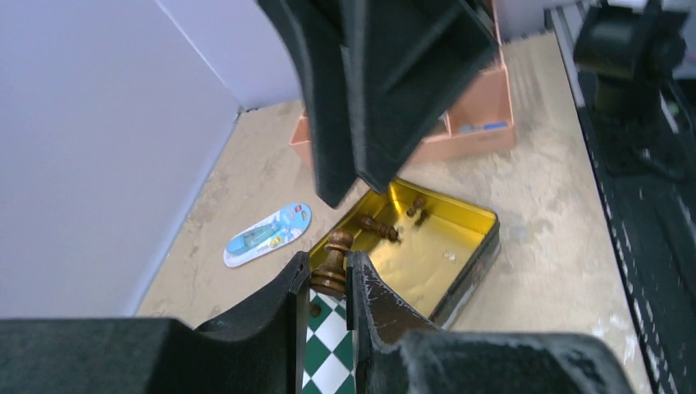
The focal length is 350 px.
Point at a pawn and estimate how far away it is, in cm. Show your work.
Position in the image: (327, 282)
Endpoints: (325, 294), (342, 229)
Size in pixels = √((342 − 325)² + (294 − 229)²) = 67 px
Real size ≈ 2.7 cm
Depth = focal length × real size ÷ size in pixels = 350 × 2.7 ÷ 67 = 14.1 cm
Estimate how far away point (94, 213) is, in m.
0.596
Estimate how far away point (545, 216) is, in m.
0.412
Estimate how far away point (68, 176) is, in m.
0.566
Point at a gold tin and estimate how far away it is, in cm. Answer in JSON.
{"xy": [433, 264], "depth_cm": 42.8}
